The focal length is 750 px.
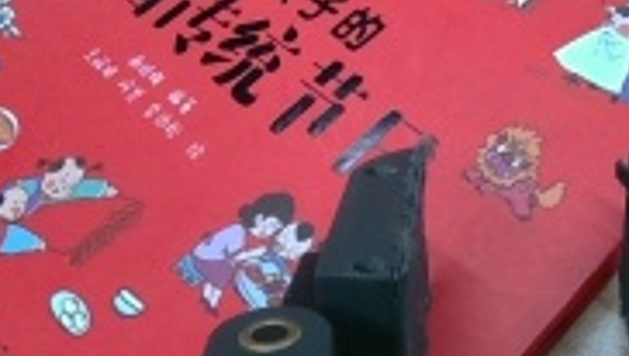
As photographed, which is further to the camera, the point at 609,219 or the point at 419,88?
the point at 419,88

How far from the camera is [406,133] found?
0.128 meters

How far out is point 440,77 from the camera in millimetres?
132

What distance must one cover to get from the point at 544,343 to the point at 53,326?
7.7 centimetres

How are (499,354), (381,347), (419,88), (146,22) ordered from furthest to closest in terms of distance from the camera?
1. (146,22)
2. (419,88)
3. (499,354)
4. (381,347)

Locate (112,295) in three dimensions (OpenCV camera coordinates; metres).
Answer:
(-0.031, 0.019, 0.129)

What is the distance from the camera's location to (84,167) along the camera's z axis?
0.482 feet

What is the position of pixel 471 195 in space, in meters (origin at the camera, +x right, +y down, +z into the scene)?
(0.025, 0.003, 0.117)

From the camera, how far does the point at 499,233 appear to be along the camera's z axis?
112 mm

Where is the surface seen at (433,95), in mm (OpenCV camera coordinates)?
(21, -15, 130)

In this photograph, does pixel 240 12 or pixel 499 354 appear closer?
pixel 499 354

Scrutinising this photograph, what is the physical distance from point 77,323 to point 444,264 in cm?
5.9

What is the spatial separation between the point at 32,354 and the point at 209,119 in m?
0.048

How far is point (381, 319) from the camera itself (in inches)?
2.77

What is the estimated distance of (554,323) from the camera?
0.339 ft

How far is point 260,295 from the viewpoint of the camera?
119 mm

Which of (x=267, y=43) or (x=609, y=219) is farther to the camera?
(x=267, y=43)

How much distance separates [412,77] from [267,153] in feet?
0.094

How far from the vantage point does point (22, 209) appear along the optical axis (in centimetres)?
14.6

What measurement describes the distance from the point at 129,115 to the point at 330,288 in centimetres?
9.0

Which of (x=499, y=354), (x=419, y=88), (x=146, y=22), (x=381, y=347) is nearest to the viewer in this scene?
(x=381, y=347)

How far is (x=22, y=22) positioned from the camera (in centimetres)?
17.8

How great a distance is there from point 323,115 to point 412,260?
0.204ft
